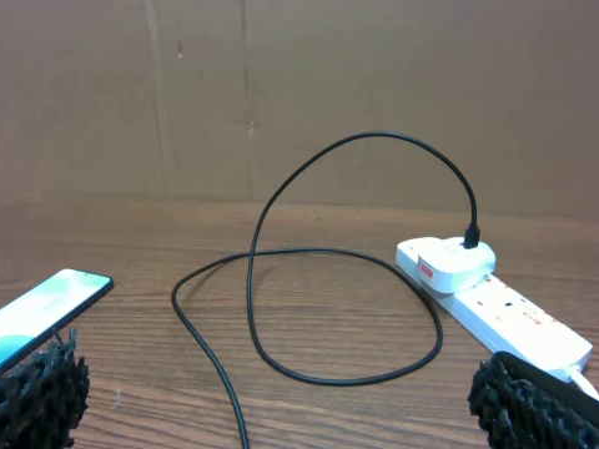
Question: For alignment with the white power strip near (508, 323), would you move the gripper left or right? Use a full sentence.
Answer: The white power strip near (508, 323) lies to the gripper's right.

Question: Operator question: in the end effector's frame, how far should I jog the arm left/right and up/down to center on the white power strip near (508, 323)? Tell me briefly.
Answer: You'd move 180 millimetres to the right and 143 millimetres down.

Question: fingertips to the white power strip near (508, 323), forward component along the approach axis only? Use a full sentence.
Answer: Only counting the approach direction, the white power strip near (508, 323) is forward of the fingertip plane by 198 millimetres.

